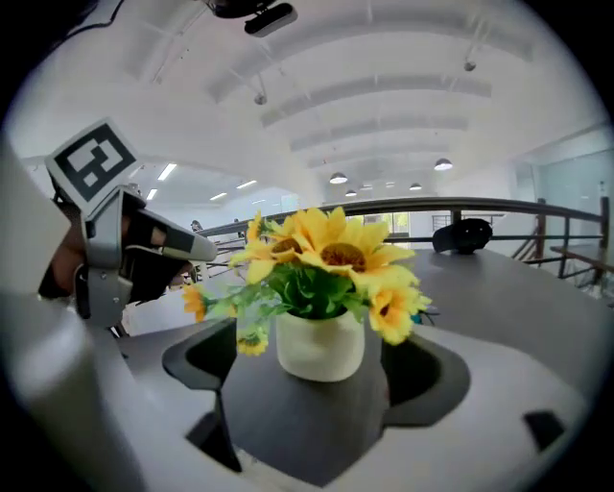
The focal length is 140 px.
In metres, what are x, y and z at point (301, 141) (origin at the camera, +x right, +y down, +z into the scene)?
(-0.201, -3.097, 3.722)

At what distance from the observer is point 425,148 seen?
133.89 inches

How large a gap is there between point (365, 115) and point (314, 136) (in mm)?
1483

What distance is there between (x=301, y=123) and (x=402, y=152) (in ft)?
11.245

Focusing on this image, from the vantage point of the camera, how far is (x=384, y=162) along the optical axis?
4.503 m

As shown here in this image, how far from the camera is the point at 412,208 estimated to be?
674 millimetres

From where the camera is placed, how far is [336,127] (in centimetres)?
320.1

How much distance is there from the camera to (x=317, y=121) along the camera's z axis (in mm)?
2977

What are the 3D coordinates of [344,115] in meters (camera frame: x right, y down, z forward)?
(0.894, -3.227, 2.794)

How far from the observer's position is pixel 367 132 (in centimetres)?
320.2

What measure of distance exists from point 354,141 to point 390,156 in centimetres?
150.1

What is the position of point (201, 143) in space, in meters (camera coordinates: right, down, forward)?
(-1.551, -1.503, 1.559)

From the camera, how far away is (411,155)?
151.05 inches

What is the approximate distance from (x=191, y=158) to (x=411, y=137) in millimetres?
5342

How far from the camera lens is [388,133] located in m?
3.149

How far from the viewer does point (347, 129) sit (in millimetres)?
3245
